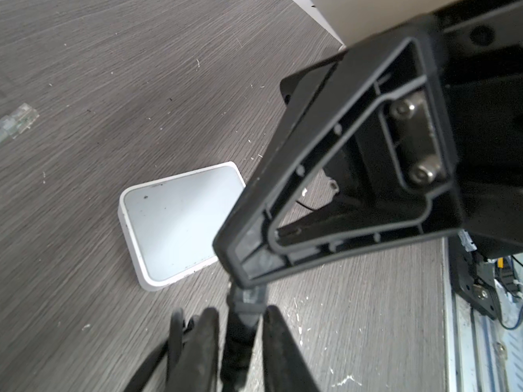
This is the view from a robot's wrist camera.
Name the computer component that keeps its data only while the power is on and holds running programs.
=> RAM
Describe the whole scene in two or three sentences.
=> A black mechanical gripper reaches in from the right, over a grey wood-grain surface. A white, rounded square object lies flat on the surface, partly hidden behind the gripper. Some electronics and wires can be seen at the right edge, and a small piece of something clear or pale is at the left edge.
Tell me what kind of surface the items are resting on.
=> They are on a grey surface with a wood-grain pattern.
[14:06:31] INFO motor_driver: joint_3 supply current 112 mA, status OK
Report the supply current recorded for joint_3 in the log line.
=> 112 mA
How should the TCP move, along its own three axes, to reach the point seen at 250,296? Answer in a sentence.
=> To bring the fingertips to the point seen at 250,296, the gripper must move 0.2 in to the right, 0.8 in up and 0.2 in back.
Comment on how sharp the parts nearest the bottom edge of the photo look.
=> Somewhat blurry, out of focus.
